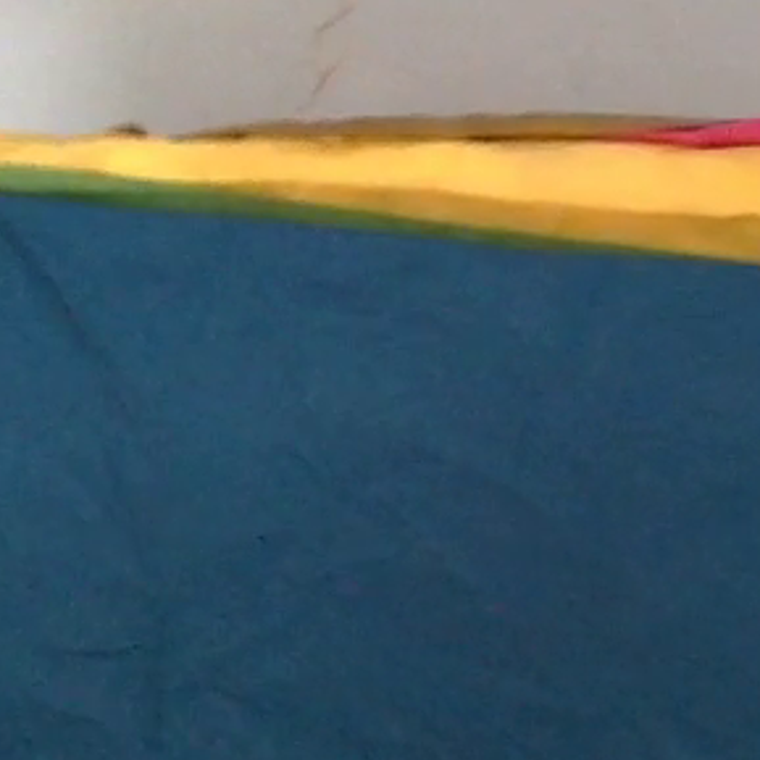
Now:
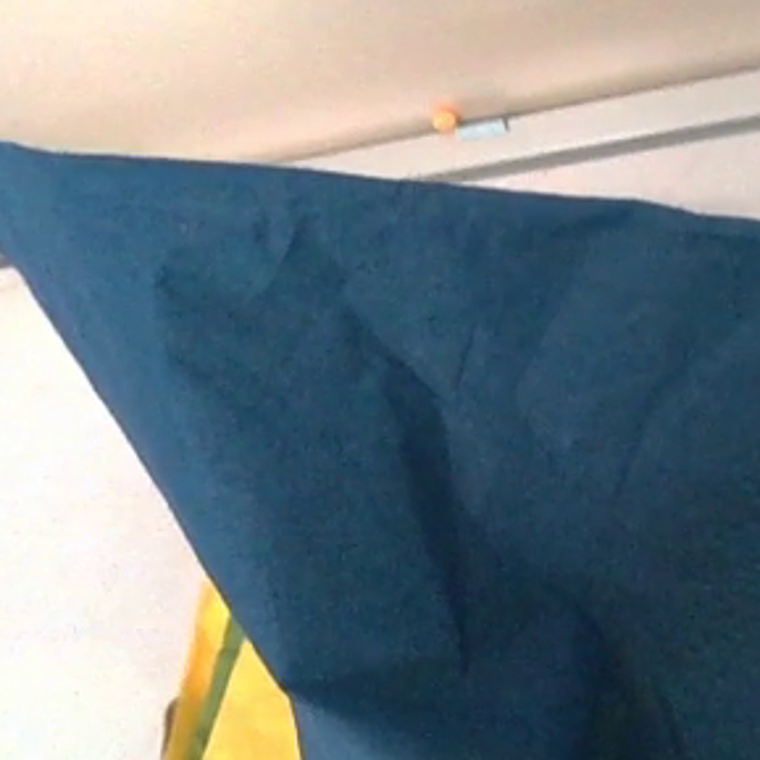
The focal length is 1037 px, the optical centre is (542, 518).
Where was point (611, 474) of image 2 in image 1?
moved
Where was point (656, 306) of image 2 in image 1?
moved
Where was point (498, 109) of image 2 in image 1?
out of view
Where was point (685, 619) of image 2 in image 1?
moved
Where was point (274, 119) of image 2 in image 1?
out of view
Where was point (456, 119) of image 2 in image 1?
out of view
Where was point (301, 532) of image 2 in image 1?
moved
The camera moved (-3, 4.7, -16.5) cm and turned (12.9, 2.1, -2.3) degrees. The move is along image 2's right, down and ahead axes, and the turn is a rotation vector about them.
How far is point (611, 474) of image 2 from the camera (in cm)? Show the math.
Match in image 1: it moved, so can't triangulate
Depth by eye ≈ 8.5 cm
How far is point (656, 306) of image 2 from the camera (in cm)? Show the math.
Match in image 1: it moved, so can't triangulate
Depth by eye ≈ 7.9 cm
